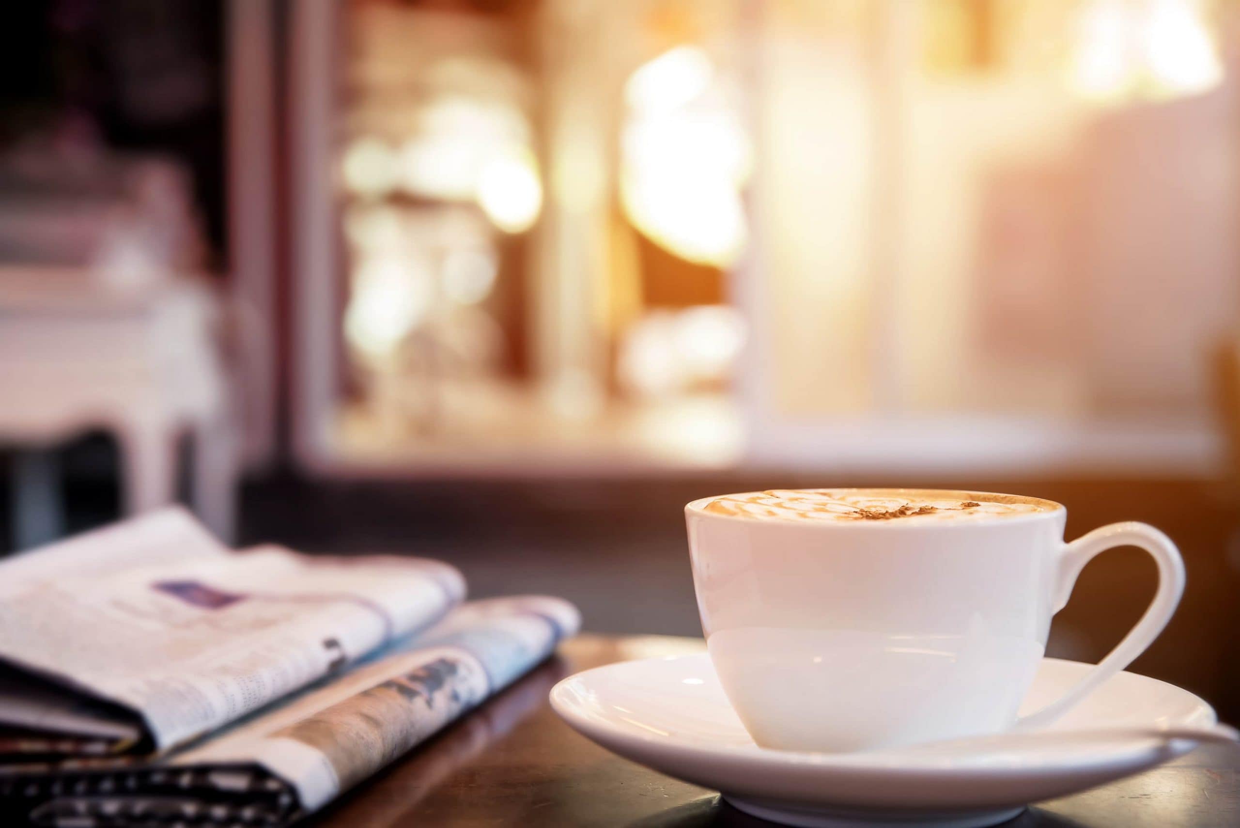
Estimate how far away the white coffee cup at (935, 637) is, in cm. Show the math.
Endpoints: (693, 581), (1186, 581)
Physical span ≈ 16.3 cm
Apparent span = 1186 - 693 = 493 px
Focal length ≈ 1200 px
Depth = focal length * physical span / apparent span = 1200 * 16.3 / 493 = 39.7 cm
